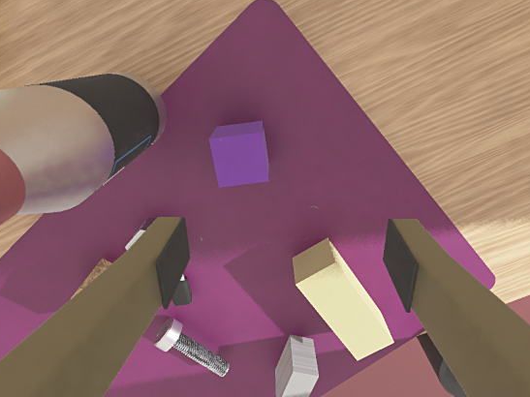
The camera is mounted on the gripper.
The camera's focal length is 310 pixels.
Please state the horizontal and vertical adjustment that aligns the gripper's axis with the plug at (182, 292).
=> 8.0cm left; 11.4cm down
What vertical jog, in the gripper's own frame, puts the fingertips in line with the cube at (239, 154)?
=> 0.7cm up
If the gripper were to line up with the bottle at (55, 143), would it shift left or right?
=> left
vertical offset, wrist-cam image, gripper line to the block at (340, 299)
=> 10.5cm down
